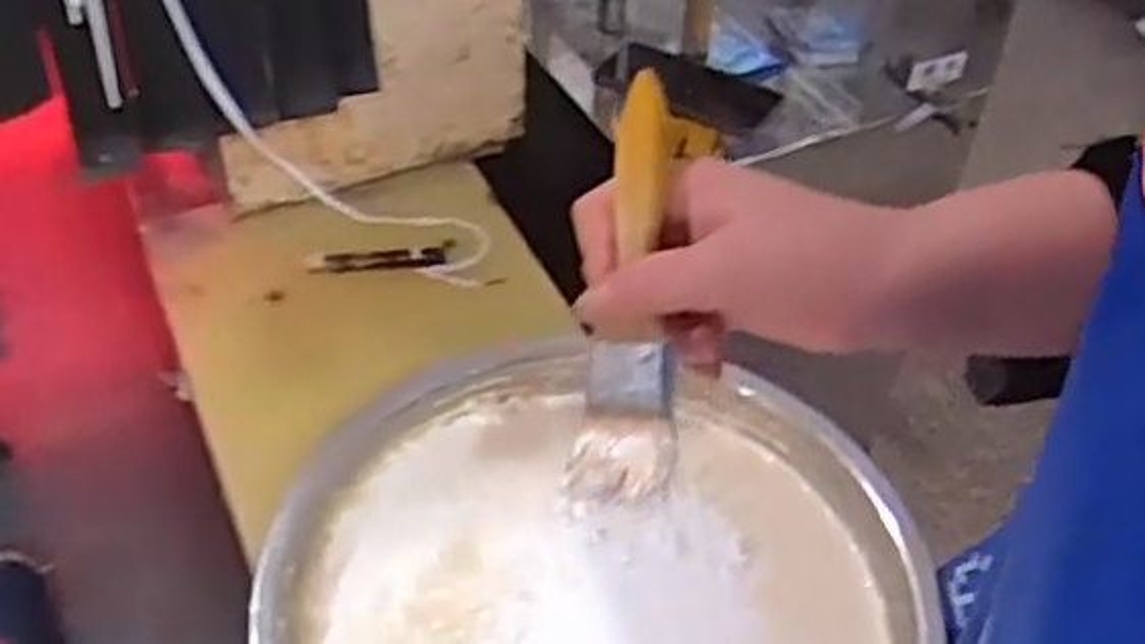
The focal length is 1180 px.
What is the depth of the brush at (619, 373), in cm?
43.5
